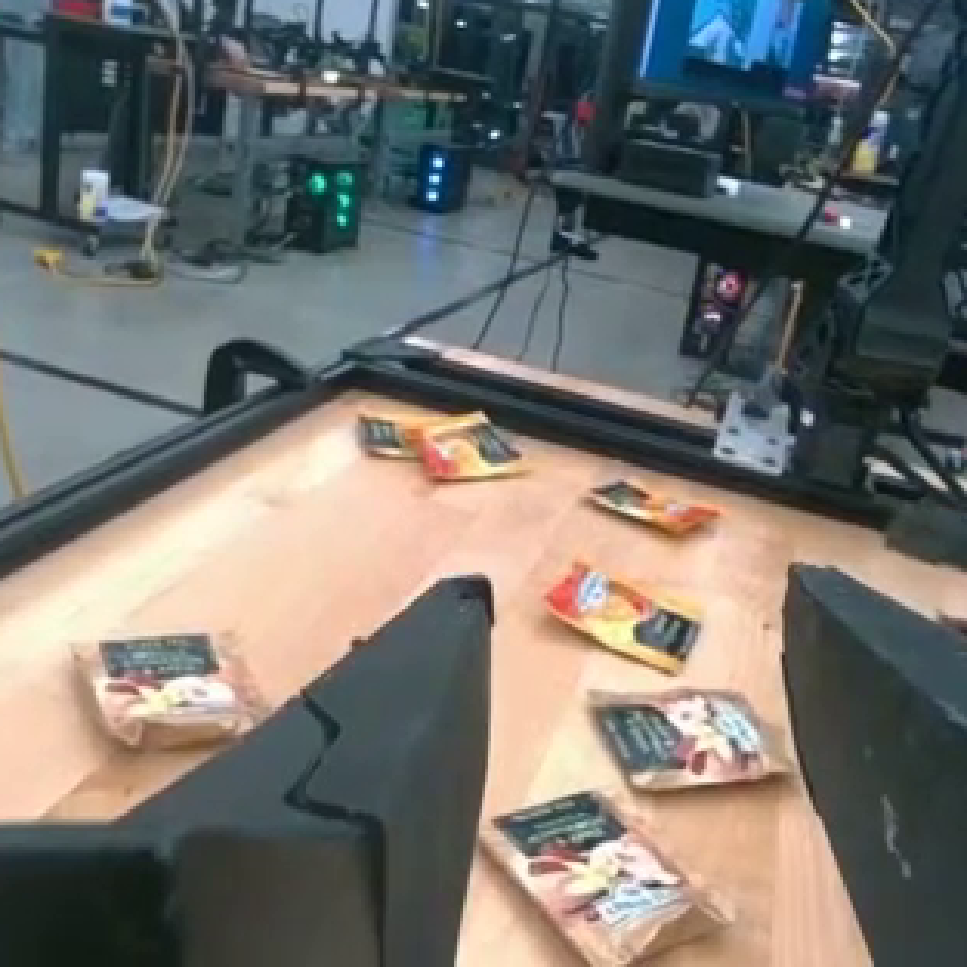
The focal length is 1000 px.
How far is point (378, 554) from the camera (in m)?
0.53
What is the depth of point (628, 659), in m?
0.48
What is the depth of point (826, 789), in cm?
9.2
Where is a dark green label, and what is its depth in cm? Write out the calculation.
Pixel: (174, 656)
Edges: (103, 659), (217, 659)
Size in pixels = 217 − 103 = 114 px
Actual size ≈ 4.4 cm
Depth = focal length × actual size ÷ size in pixels = 1000 × 4.4 ÷ 114 = 38.6 cm
